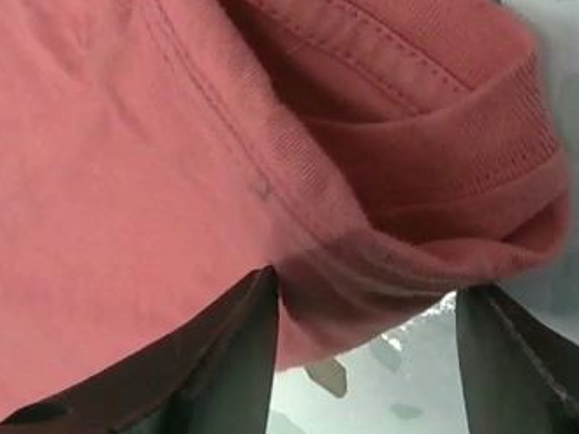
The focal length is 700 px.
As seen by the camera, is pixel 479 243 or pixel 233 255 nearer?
pixel 479 243

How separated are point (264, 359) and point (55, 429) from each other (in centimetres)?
6.9

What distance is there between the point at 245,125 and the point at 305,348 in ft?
0.189

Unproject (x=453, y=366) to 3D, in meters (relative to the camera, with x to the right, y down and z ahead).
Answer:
(0.039, 0.035, 0.160)

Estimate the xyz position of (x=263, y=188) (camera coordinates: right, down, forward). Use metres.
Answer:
(-0.005, -0.005, 0.129)

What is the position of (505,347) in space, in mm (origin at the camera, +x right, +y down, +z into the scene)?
(31, 19, 98)

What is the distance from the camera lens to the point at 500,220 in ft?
0.411

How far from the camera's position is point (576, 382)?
0.271ft

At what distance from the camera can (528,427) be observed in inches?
3.24

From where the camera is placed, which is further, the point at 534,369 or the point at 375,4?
the point at 375,4

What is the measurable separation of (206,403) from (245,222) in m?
0.068

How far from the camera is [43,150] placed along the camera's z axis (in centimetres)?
19.4

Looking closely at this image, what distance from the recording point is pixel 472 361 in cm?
12.8

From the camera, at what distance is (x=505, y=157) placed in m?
0.121

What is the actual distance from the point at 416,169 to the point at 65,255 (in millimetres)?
118

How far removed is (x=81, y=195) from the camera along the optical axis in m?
0.192

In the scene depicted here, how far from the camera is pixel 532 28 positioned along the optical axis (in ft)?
0.395

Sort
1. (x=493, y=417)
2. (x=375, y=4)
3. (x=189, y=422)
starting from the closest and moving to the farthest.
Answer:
(x=189, y=422)
(x=493, y=417)
(x=375, y=4)

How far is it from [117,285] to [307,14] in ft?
0.338

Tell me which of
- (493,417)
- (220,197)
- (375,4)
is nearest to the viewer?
(493,417)

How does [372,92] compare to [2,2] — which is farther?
[2,2]

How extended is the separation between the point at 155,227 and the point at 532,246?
0.097m

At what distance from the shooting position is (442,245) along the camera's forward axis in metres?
0.129
